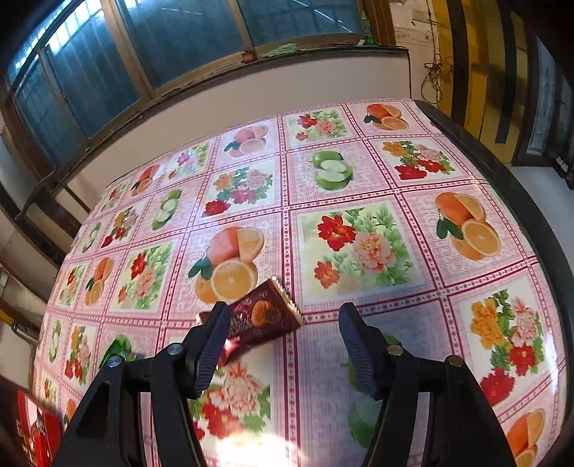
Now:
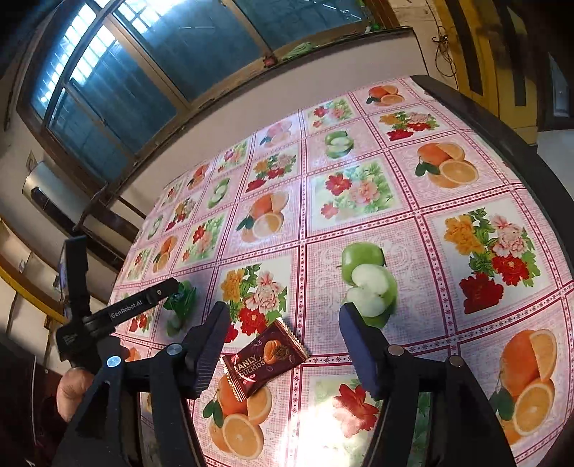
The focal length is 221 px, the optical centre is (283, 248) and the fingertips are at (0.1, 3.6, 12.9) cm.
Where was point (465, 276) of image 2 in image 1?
[486, 372]
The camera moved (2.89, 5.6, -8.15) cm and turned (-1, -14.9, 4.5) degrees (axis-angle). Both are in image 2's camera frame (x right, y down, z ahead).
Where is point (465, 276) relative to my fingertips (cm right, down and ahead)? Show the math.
Match in image 1: (486, 372)
Lens distortion: too large to triangulate
Estimated depth ~ 12.8 cm
Right of the camera ~ 14.3 cm
Down from the camera ~ 2.2 cm
From the fingertips = (right, down, depth) - fingertips = (14.3, 2.2, 12.8) - (0.1, 3.6, 12.9) = (14.2, -1.4, -0.1) cm
Between the fingers? no
